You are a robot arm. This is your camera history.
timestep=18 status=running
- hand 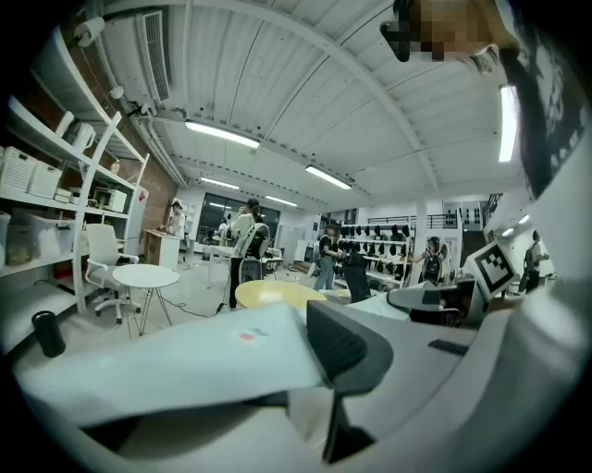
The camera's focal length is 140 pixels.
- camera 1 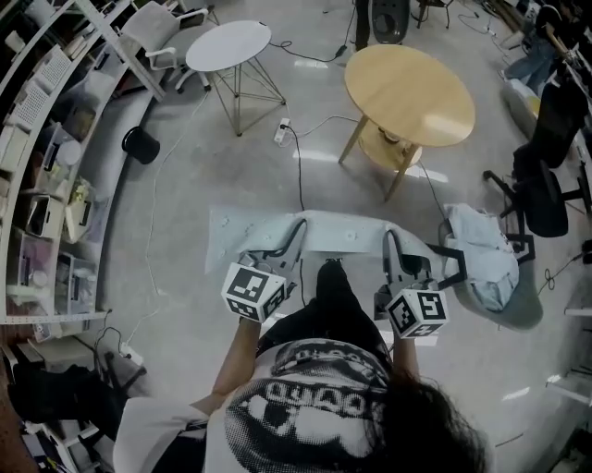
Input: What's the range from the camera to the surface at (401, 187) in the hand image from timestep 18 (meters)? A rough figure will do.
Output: The depth is 3.0m.
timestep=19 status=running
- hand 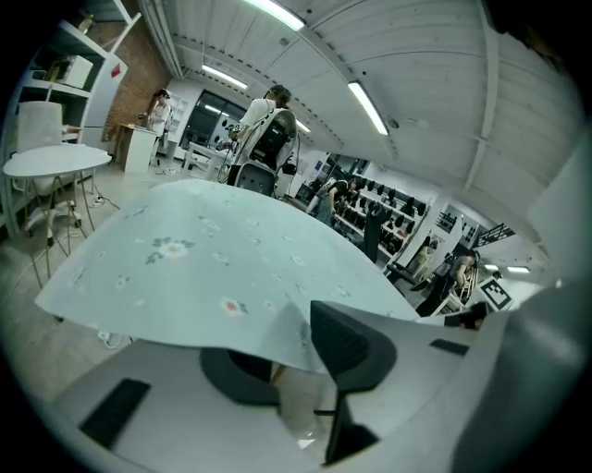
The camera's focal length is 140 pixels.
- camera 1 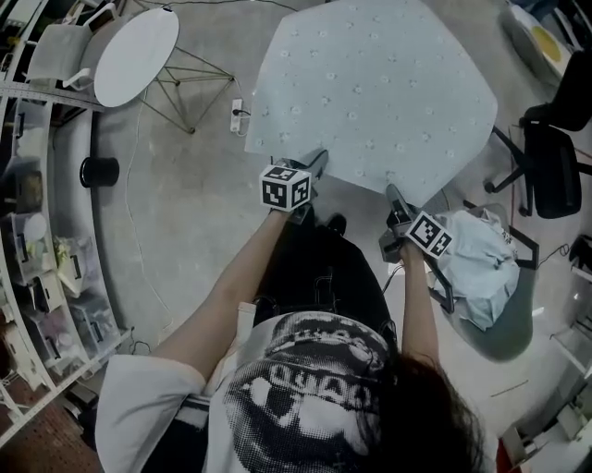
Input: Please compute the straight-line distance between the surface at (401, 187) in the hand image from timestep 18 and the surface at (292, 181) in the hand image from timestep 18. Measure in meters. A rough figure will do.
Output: Roughly 3.0m in a straight line.
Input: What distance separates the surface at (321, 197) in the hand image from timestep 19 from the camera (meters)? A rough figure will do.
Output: I'd estimate 2.4m.
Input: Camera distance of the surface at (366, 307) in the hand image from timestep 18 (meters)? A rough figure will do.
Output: Approximately 0.2m.
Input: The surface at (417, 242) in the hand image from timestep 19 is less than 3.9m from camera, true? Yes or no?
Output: yes
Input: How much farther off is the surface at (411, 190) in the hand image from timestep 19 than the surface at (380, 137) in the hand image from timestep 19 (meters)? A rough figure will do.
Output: Something like 3.0m.
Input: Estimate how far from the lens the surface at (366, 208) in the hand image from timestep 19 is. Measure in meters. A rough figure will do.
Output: The depth is 3.0m.
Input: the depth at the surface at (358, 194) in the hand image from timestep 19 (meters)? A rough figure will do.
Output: Roughly 3.2m from the viewpoint.
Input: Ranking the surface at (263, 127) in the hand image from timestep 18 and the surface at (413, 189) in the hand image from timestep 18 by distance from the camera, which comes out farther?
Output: That's the surface at (413, 189) in the hand image from timestep 18.
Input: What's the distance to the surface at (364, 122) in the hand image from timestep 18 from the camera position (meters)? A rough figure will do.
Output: Roughly 1.5m from the viewpoint.
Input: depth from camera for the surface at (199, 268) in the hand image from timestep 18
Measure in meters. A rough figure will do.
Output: The depth is 3.1m.
